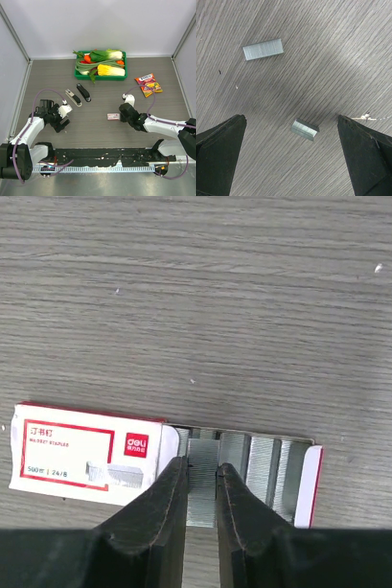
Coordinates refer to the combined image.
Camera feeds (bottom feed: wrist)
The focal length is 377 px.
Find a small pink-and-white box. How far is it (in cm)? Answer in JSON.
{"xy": [87, 452], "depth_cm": 16.4}
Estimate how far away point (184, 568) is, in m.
0.174
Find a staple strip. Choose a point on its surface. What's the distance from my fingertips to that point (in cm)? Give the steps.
Where the fingertips would meet: pixel (201, 471), depth ≈ 14.9 cm
Staple strip: pixel (202, 483), depth ≈ 16.1 cm
Ahead = object depth - fingertip depth = 16.1 - 14.9 = 1.2 cm
Right of the fingertips ≈ 0.0 cm
Down from the fingertips ≈ 0.7 cm
Distance = √(ahead² + right² + down²) = √(1.2² + 0.0² + 0.7²) = 1.4 cm
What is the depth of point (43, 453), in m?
0.167
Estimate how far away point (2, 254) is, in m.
0.174
